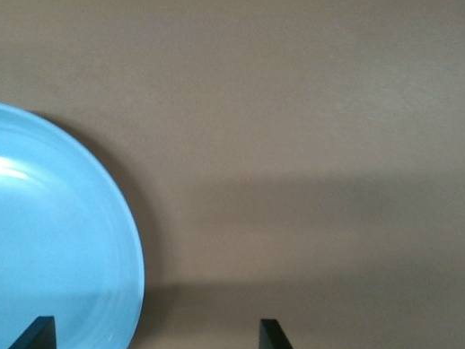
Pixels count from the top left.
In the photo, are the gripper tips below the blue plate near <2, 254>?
Yes.
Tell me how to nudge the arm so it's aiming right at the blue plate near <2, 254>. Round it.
Left 4 inches and up 1 inch.
